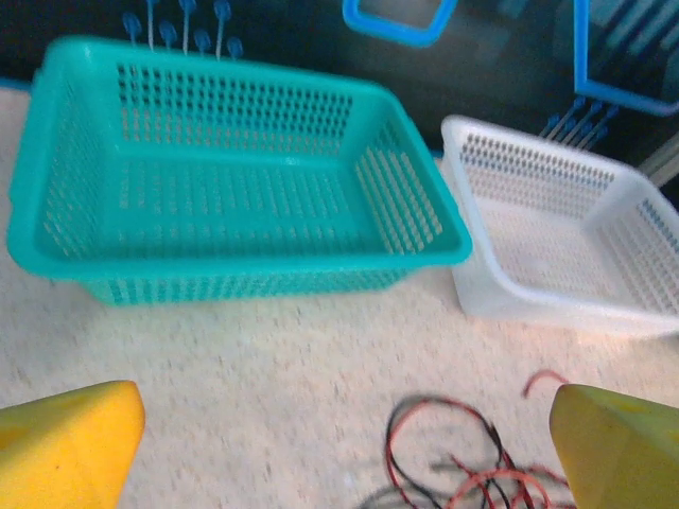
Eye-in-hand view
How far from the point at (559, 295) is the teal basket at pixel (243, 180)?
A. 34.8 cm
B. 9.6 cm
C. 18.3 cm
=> A. 34.8 cm
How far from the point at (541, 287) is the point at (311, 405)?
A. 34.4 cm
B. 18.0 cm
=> A. 34.4 cm
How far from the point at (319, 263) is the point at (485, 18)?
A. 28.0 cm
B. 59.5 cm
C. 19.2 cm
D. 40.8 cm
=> D. 40.8 cm
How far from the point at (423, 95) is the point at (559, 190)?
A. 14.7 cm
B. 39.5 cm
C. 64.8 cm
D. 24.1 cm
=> D. 24.1 cm
